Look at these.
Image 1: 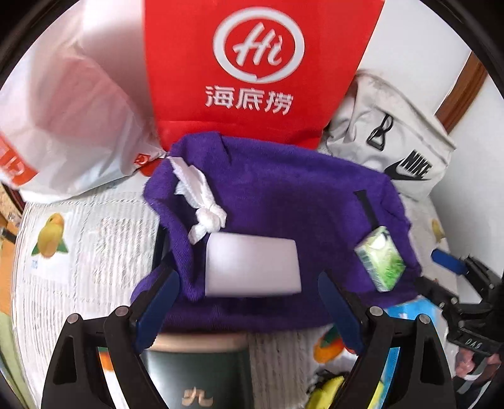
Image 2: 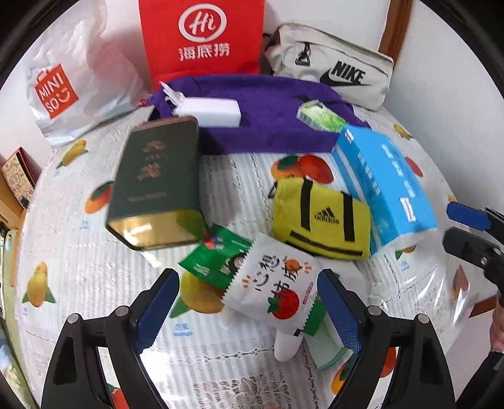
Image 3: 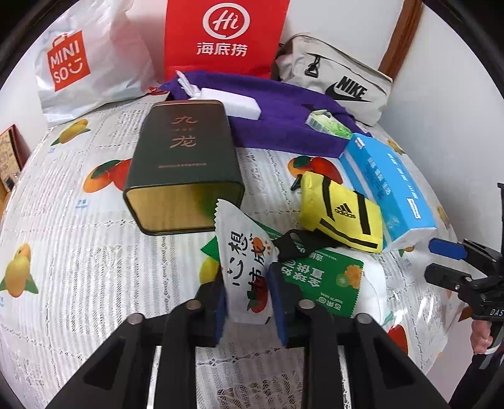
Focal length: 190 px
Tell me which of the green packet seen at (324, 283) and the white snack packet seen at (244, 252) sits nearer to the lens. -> the white snack packet
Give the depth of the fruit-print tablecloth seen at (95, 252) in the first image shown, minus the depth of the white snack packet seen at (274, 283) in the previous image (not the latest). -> 3.2 centimetres
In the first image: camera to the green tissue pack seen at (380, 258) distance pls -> 20.0 centimetres
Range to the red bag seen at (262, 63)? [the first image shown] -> 14.3 centimetres
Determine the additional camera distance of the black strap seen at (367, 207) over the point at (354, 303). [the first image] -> 19.0 centimetres
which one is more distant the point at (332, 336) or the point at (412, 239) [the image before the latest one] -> the point at (412, 239)
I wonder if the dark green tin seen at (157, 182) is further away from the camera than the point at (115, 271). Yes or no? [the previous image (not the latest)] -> no
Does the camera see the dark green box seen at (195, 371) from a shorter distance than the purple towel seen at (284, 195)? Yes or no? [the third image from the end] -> yes
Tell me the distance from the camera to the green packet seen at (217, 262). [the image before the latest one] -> 16.0 centimetres
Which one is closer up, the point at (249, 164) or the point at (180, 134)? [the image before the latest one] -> the point at (180, 134)
